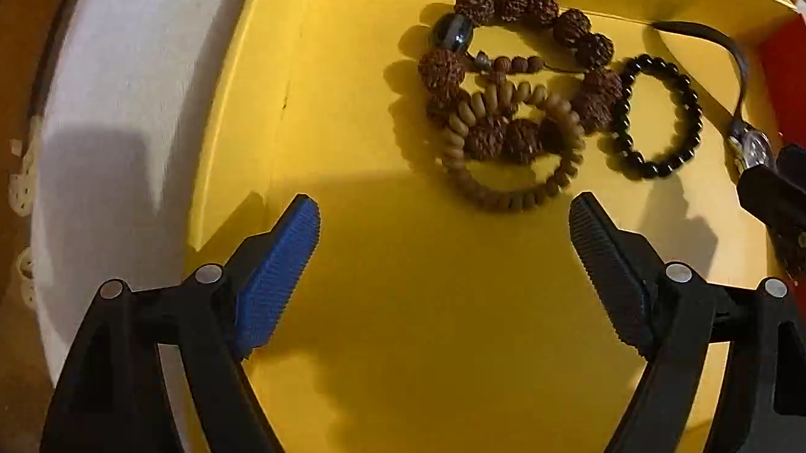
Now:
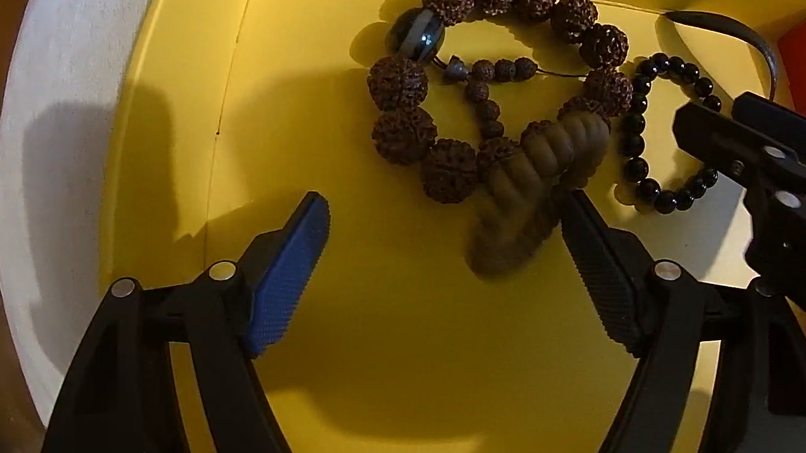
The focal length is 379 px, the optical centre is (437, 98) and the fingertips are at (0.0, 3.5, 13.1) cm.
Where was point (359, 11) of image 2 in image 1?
[402, 16]
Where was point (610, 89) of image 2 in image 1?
[603, 84]
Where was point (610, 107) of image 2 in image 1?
[605, 98]
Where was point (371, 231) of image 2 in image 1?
[412, 188]
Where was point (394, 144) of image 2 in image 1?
[436, 115]
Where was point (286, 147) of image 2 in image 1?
[345, 121]
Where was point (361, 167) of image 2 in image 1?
[407, 135]
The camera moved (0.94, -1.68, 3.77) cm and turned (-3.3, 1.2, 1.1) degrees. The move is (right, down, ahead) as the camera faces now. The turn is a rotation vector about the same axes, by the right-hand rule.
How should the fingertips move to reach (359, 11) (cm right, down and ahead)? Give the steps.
In image 1: (402, 16)
Lens distortion: small
With the camera's turn undone = (402, 16) rotated by (3.3, -1.2, -1.1) degrees = (392, -7)
Shift in x = 392 - 359 = 33 px
Pixels from centre = 392 - 437 = -45 px
Depth = (focal length * move right - pixels from centre * move ahead) / shift = (379 * 0.94 - (-45) * 3.77) / 33 = (356.26 - (-169.65)) / 33 = 525.91 / 33 = 15.9 cm
Right of the camera ≈ -3.4 cm
Down from the camera ≈ -3.8 cm
Offset = (right, down, depth) - fingertips = (-3.4, -3.8, 15.9) - (0.0, 3.5, 13.1) = (-3.4, -7.3, 2.8) cm
If I closed now, would that point be between the fingertips? no
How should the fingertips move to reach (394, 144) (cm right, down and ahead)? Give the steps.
In image 1: (436, 115)
Lens distortion: small
With the camera's turn undone = (436, 115) rotated by (3.3, -1.2, -1.1) degrees = (428, 93)
Shift in y = 93 - 144 = -51 px
Pixels from centre = 93 - 98 = -5 px
Depth = (focal length * move down - pixels from centre * move ahead) / shift = (379 * (-1.68) - (-5) * 3.77) / (-51) = (-636.72 - (-18.85)) / (-51) = -617.87 / (-51) = 12.1 cm
Right of the camera = (x - centre x) * depth / focal length = (394 - 437) * 12.1 / 379 = -1.4 cm
Down from the camera = (y - centre y) * depth / focal length = (144 - 98) * 12.1 / 379 = 1.5 cm
Offset = (right, down, depth) - fingertips = (-1.4, 1.5, 12.1) - (0.0, 3.5, 13.1) = (-1.4, -2.0, -1.0) cm
If I closed now, would that point be between the fingertips? no
